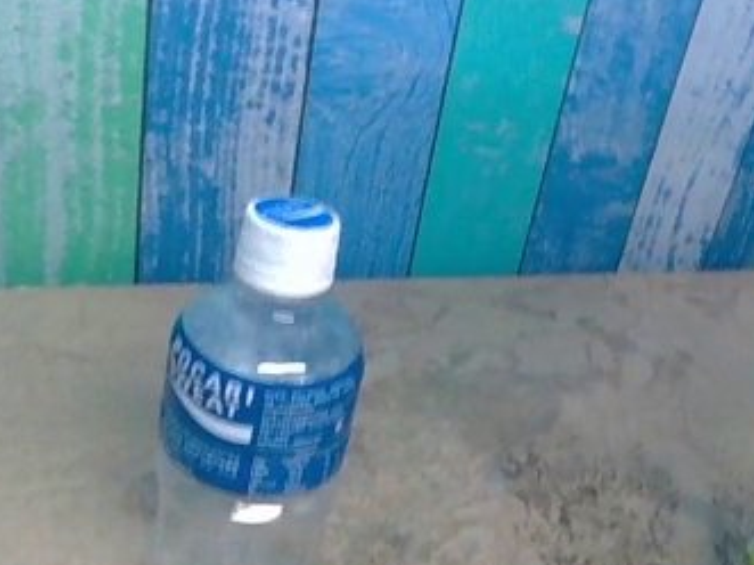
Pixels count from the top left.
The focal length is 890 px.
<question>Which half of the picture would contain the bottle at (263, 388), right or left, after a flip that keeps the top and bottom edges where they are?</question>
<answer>right</answer>
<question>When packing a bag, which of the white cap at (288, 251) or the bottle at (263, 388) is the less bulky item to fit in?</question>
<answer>the white cap</answer>
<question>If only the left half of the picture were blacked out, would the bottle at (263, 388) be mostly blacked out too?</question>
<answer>yes</answer>
